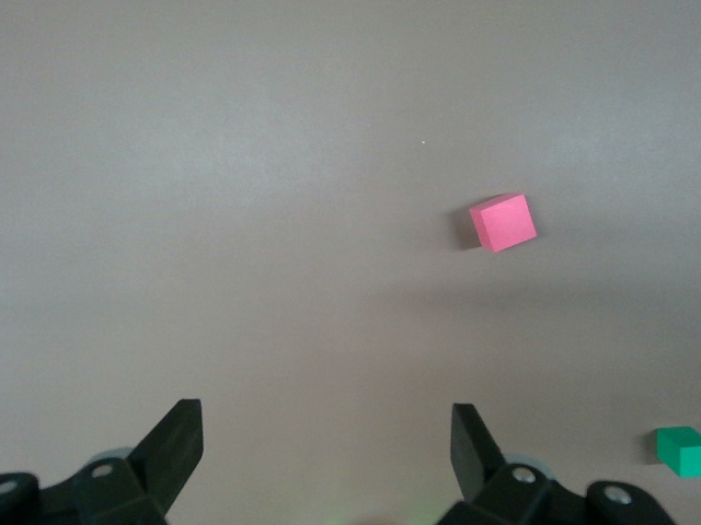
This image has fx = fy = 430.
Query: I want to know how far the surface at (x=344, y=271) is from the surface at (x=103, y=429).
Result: They're about 47.9 centimeters apart.
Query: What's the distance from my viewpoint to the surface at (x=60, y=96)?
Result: It's 59.5 centimeters away.
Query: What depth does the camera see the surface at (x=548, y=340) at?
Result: The surface at (x=548, y=340) sits about 63.7 centimeters away.
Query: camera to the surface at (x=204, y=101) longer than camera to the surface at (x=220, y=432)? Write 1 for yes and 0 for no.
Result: 0
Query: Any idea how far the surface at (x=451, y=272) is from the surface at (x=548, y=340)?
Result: Just about 18.2 centimeters.
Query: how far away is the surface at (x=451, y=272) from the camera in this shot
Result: Estimated at 62.4 centimeters.
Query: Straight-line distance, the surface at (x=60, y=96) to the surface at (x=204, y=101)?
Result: roughly 20.6 centimeters
